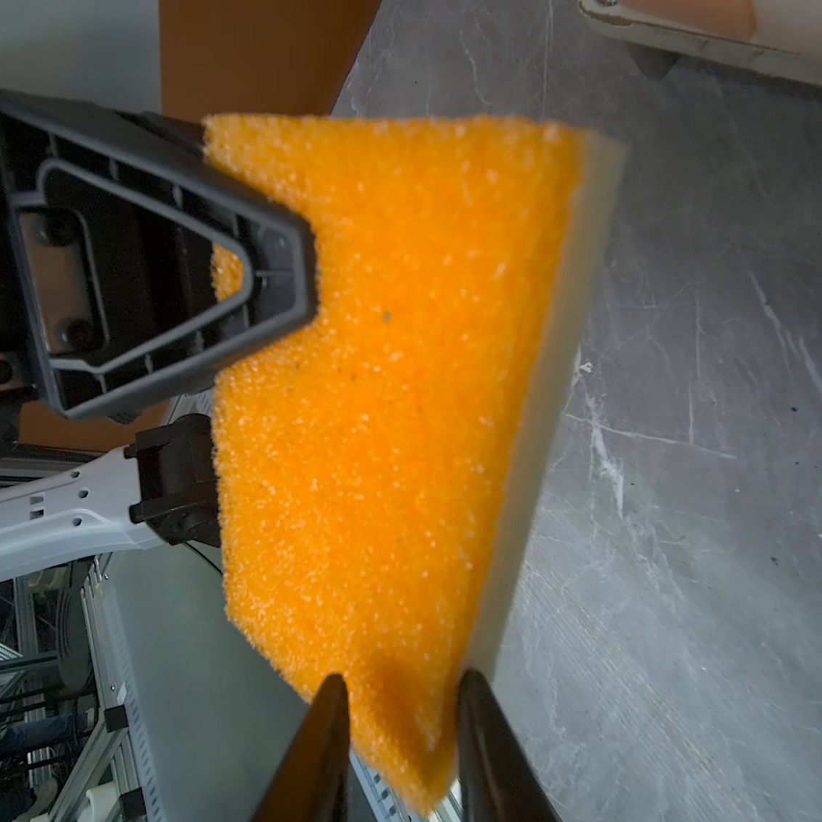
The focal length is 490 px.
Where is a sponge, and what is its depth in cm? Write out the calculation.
Location: (386, 425)
Opposite edges: (408, 804), (414, 120)
Apparent size = √((414 - 408)² + (804 - 120)²) = 684 px
Physical size ≈ 12.2 cm
Depth = focal length · physical size / apparent size = 490 · 12.2 / 684 = 8.7 cm
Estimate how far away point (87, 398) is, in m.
0.116
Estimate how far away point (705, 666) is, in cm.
24.2
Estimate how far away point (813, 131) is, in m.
0.239
